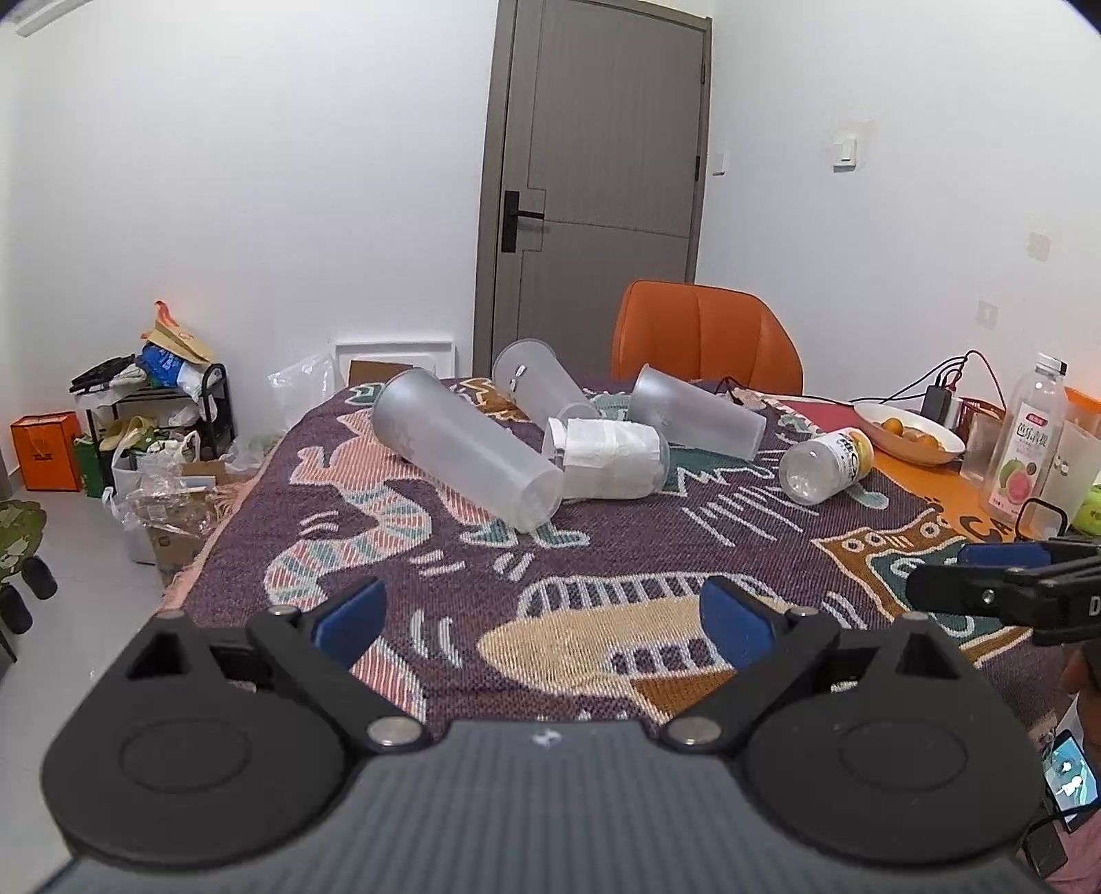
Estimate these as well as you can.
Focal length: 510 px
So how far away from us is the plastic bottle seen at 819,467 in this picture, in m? 0.424 metres, roughly.
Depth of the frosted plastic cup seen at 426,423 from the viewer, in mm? It's 410 millimetres away.
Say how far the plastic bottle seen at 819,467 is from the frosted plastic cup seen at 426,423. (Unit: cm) About 35.2 centimetres.
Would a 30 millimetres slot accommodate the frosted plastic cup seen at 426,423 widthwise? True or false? False
